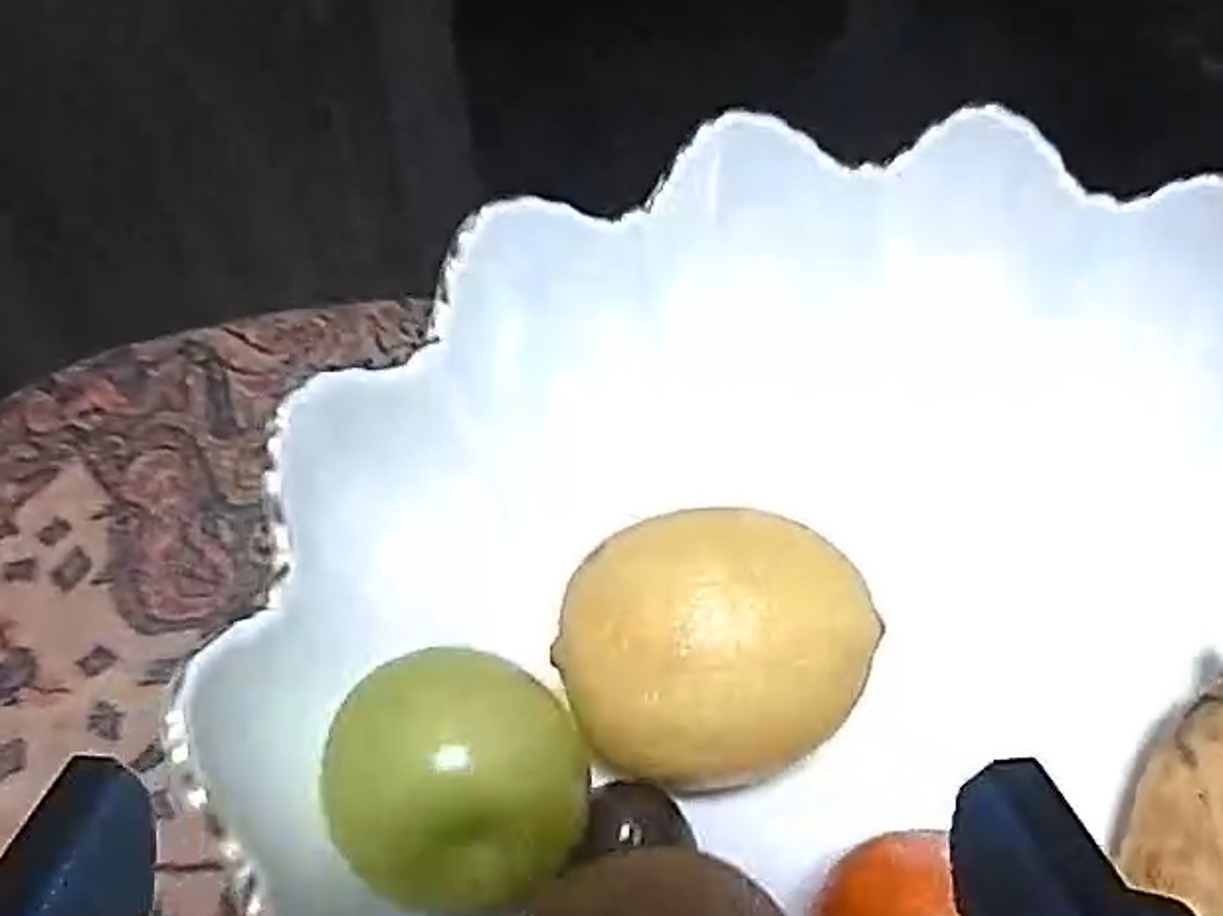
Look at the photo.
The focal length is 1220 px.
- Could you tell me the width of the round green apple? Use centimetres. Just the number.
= 4.7
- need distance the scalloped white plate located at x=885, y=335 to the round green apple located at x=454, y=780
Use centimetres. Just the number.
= 14.8
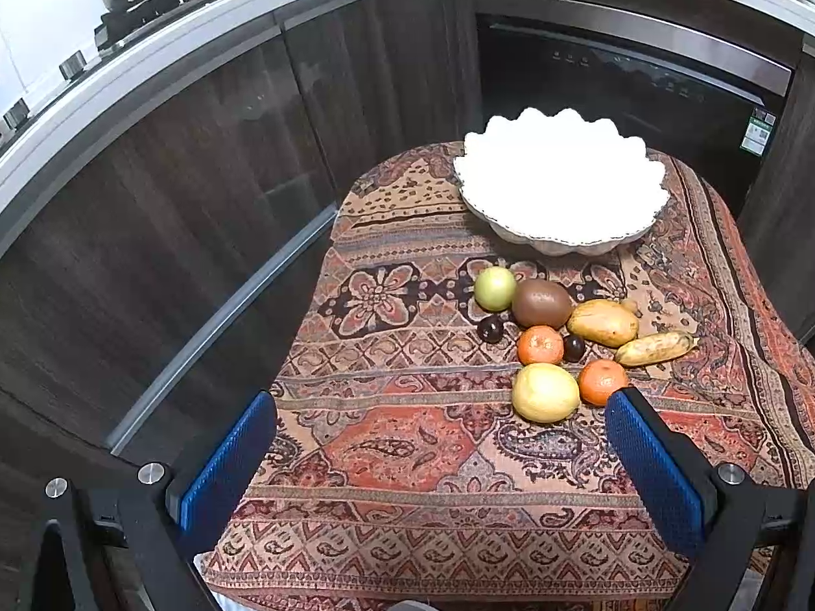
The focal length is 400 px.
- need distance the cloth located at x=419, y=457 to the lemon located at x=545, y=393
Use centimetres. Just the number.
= 12.8
